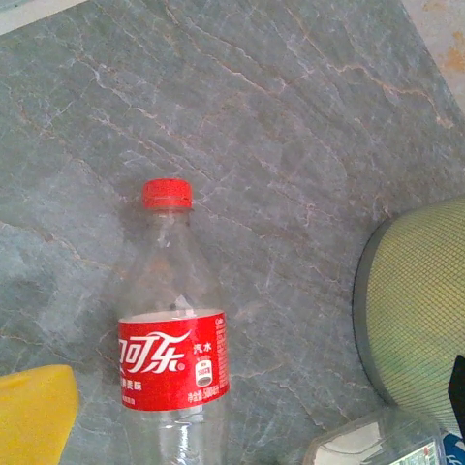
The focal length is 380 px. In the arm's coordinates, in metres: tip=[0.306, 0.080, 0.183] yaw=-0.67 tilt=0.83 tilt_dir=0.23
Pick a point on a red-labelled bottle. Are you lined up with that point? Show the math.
Red-labelled bottle: at (174, 367)
Going straight down, the gripper lands at: (126, 333)
Gap right in the image: about 0.020 m
Gap up in the image: about -0.017 m
Image right, in the arm's axes = (cos(yaw), sin(yaw)) = (cos(-0.67), sin(-0.67)) = (0.784, -0.621)
Image up, in the arm's axes = (-sin(yaw), cos(yaw)) = (0.621, 0.784)
Move = gap right * image right + gap up * image up = 0.020 * (0.784, -0.621) + (-0.017) * (0.621, 0.784) = (0.005, -0.026) m
New position = tip + move = (0.306, 0.080) + (0.005, -0.026) = (0.311, 0.054) m
Distance to move = sqrt(0.005^2 + (-0.026)^2) = 0.026 m
Lined up (within 0.02 m)? 0.026 >= 0.02, so no
